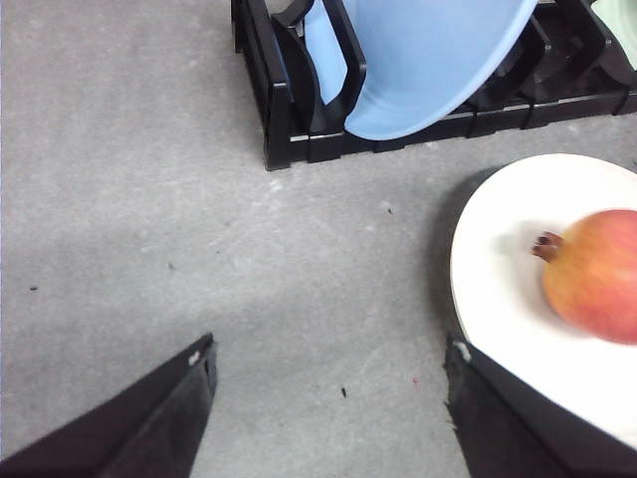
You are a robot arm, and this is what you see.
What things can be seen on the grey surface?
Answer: Dish rack, plates, pomegranate
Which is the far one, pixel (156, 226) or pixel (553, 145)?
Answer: Pixel (553, 145)
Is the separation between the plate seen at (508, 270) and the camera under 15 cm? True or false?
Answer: False
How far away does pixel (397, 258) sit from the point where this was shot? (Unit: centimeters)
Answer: 30.3 cm
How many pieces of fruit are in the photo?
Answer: There is one piece of fruit.
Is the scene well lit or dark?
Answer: The scene is well lit, with soft, even light.
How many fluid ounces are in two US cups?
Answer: 16 fluid ounces
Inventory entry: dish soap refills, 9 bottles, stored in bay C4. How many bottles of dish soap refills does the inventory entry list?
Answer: The entry lists 9 bottles.
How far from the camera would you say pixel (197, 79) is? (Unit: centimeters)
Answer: 33.7 cm
